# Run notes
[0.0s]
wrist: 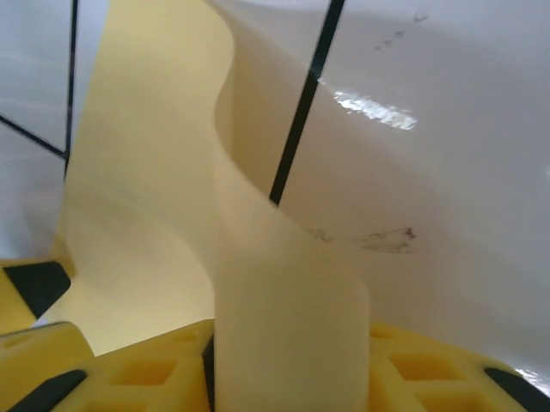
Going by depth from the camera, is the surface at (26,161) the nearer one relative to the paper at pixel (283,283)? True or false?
false
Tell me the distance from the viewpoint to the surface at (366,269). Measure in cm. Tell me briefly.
Close to 9.5cm.
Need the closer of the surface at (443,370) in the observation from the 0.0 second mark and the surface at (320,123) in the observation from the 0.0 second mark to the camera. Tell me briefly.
The surface at (443,370) in the observation from the 0.0 second mark, I think.
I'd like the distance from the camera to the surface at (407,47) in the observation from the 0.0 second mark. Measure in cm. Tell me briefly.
The camera is 7.8cm from the surface at (407,47) in the observation from the 0.0 second mark.
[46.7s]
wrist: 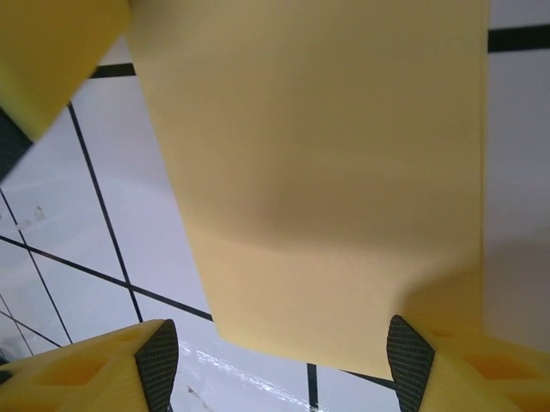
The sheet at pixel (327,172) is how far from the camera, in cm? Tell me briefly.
Approximately 9.0cm.
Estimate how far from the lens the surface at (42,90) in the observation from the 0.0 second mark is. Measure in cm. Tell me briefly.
Maybe 14.7cm.
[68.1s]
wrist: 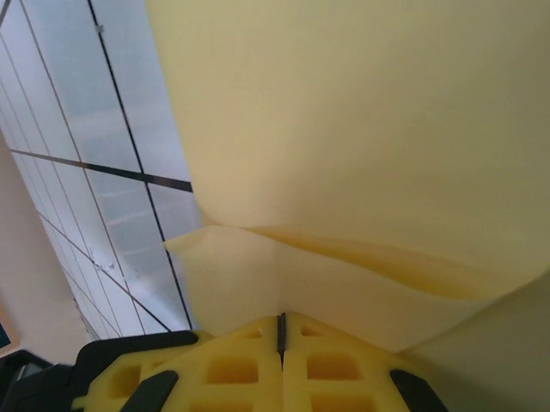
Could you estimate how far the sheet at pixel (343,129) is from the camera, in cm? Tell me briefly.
6.1cm from the camera.
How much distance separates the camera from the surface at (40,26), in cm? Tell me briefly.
Around 17.4cm.
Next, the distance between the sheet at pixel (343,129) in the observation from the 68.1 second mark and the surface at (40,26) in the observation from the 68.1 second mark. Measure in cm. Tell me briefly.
About 19.3cm apart.
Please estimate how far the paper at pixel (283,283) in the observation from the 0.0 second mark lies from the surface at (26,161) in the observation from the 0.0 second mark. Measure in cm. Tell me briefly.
Roughly 17.0cm.
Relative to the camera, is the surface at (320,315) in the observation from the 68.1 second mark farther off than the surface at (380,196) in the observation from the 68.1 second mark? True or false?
true
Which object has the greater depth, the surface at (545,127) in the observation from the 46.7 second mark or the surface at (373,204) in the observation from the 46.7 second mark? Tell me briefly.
The surface at (373,204) in the observation from the 46.7 second mark is deeper.
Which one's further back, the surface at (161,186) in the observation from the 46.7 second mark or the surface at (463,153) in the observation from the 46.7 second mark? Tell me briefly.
The surface at (161,186) in the observation from the 46.7 second mark, by depth.
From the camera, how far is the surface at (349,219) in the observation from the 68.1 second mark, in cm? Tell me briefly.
Close to 6.8cm.
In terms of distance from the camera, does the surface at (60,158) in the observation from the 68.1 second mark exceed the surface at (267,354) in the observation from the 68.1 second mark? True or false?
true
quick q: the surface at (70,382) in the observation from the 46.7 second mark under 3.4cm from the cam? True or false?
false
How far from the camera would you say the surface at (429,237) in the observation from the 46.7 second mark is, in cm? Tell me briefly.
Around 8.4cm.
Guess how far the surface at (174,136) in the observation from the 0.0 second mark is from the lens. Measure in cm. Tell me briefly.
Around 11.7cm.
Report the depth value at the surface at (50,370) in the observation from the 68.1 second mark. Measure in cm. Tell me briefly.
I'd estimate 11.1cm.
